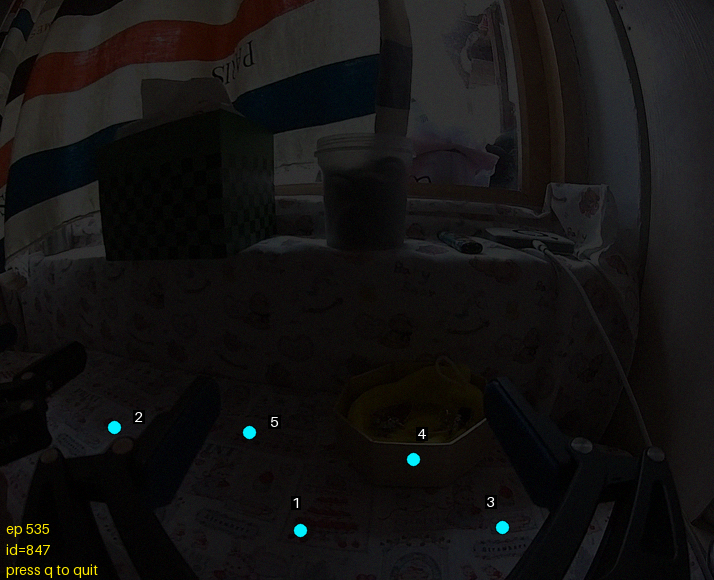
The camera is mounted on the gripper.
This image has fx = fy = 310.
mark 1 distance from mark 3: 130 millimetres
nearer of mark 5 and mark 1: mark 1
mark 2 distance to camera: 208 millimetres
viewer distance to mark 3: 142 millimetres
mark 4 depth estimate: 175 millimetres
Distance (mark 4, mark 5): 145 millimetres
